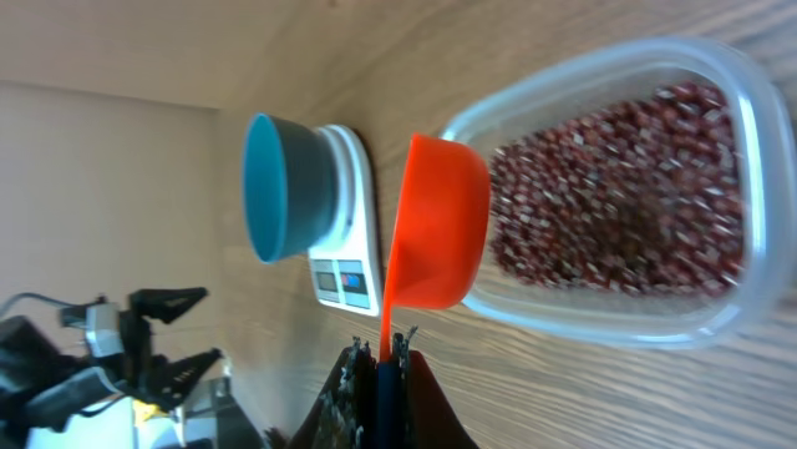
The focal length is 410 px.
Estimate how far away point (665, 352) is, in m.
0.211
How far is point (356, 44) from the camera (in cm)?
46.4
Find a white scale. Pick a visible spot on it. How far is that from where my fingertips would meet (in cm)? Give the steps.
Where the fingertips would meet: pixel (394, 371), depth ≈ 9.5 cm
White scale: pixel (344, 255), depth ≈ 46.5 cm
Forward = object depth - fingertip depth = 46.5 - 9.5 = 37.0 cm
Right of the fingertips ≈ -5.8 cm
Down from the fingertips ≈ 0.2 cm
Distance = √(forward² + right² + down²) = √(37.0² + (-5.8)² + 0.2²) = 37.5 cm
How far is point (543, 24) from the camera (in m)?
0.261
